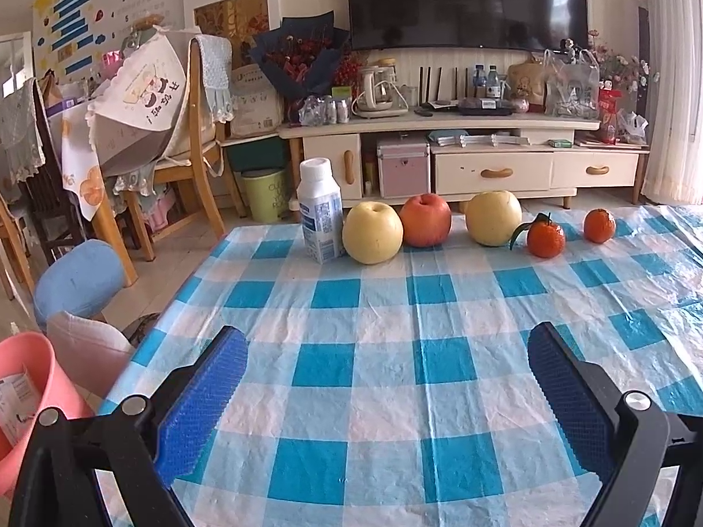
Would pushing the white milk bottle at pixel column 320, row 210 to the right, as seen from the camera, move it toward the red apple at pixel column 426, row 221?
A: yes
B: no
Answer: A
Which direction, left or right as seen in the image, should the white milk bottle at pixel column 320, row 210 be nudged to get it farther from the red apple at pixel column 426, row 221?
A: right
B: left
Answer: B
